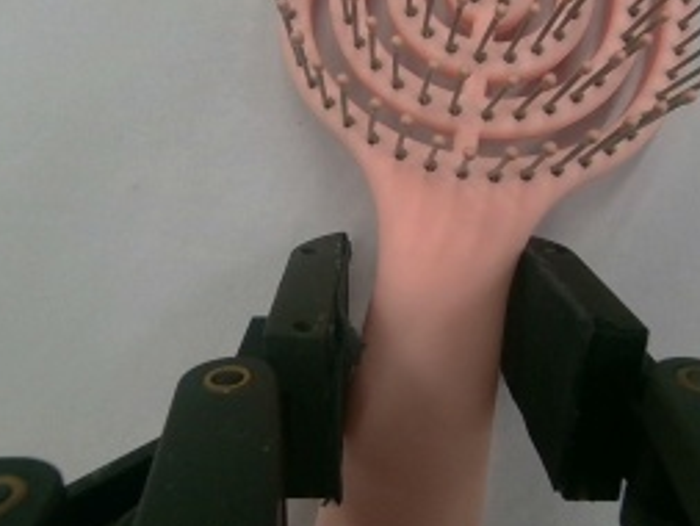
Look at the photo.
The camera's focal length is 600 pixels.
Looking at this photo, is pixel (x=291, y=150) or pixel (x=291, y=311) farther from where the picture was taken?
pixel (x=291, y=150)
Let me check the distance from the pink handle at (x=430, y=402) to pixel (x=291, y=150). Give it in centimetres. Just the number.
5.3
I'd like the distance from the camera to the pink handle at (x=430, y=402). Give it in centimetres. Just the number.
9.0
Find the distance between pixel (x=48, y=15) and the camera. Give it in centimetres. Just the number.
11.8
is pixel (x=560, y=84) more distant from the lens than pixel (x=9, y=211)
No
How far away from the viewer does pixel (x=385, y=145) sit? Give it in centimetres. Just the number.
9.2
